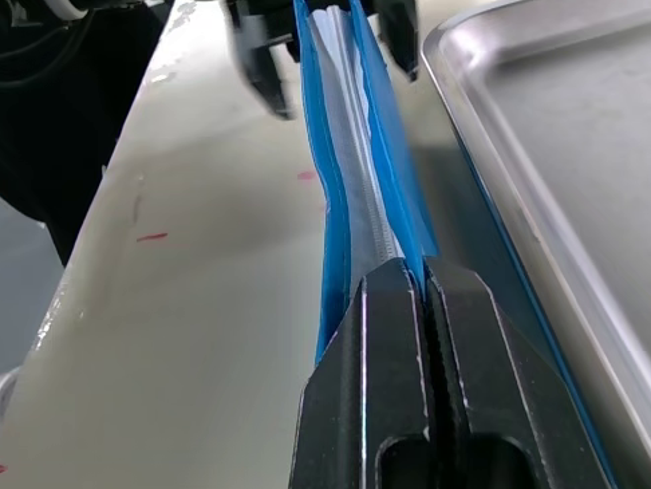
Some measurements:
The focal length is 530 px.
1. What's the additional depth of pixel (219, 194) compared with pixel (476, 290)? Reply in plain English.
The gap is 209 mm.
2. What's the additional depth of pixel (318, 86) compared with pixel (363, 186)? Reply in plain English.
The gap is 31 mm.
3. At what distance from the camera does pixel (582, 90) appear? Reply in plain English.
Close to 246 mm.
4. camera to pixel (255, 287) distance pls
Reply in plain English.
Looks like 226 mm.
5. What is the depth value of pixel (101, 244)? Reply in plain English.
283 mm from the camera.
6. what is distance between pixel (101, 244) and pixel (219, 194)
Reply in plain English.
Around 66 mm.
